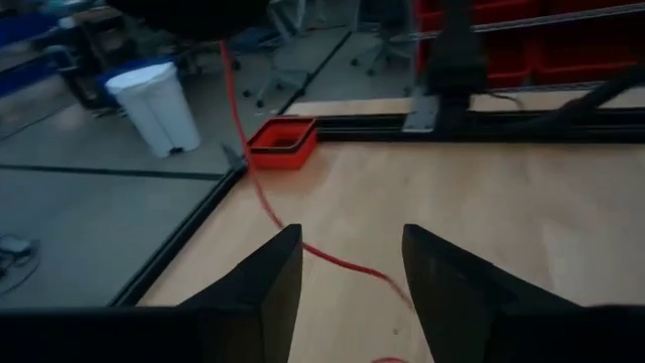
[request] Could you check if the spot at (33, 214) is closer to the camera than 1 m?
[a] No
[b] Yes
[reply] a
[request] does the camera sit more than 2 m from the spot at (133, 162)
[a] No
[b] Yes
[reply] b
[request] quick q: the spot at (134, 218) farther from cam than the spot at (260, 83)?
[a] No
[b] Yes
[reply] a
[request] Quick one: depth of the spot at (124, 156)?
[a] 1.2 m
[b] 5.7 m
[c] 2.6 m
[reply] c
